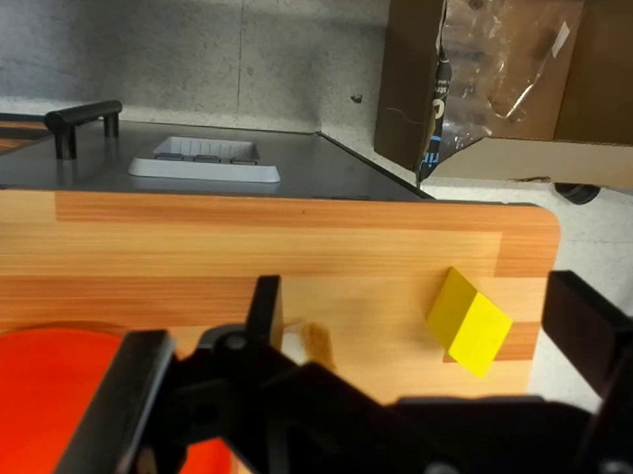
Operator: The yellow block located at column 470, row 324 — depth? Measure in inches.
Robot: That's 9.7 in.
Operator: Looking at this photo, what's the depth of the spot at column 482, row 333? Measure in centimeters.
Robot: Looks like 24.7 cm.
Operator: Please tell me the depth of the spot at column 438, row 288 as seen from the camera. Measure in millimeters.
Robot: About 297 mm.
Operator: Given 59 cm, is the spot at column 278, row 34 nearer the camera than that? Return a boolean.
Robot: False
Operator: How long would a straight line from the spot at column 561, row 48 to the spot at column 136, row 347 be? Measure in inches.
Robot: Looks like 36.4 in.
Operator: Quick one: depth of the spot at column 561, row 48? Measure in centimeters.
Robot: The camera is 82.6 cm from the spot at column 561, row 48.
